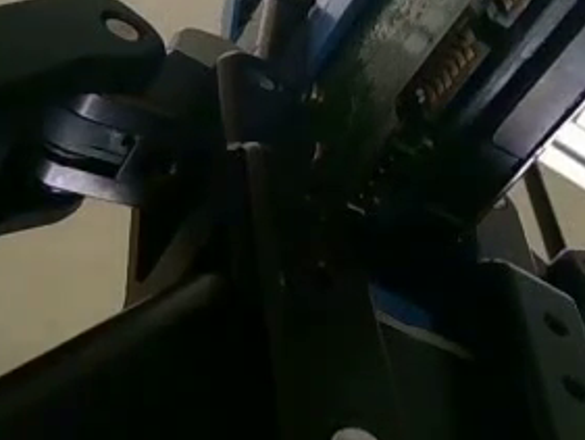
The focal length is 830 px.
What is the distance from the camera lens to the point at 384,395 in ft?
0.259

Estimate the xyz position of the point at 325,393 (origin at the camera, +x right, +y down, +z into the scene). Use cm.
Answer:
(0.3, 1.5, 7.6)

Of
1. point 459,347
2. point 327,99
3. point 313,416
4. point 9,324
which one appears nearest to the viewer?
point 313,416

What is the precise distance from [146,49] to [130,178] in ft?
0.058

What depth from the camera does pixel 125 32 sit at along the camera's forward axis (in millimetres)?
110

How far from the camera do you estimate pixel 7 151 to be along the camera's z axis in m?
0.099

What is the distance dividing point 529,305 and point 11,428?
6.0 centimetres

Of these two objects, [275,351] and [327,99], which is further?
[327,99]

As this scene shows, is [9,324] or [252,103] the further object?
[9,324]

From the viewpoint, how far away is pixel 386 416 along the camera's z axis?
7.7 cm

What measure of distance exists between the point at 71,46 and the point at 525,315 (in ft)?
0.209

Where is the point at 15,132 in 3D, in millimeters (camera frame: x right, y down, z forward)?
(-33, -10, 97)

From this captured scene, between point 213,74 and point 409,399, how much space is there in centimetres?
5.6

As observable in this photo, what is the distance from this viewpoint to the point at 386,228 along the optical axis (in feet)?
0.380

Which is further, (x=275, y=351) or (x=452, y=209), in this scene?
(x=452, y=209)

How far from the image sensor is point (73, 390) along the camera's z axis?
0.238 feet

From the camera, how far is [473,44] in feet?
0.338

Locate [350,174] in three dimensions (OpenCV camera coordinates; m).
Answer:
(0.008, -0.006, 0.113)

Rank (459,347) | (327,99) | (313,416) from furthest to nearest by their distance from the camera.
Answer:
(327,99) > (459,347) > (313,416)

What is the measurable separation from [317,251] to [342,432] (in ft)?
0.078

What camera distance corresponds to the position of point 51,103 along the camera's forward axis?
9.9cm

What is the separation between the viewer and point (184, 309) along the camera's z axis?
0.086 m

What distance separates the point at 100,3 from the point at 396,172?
4.7 centimetres
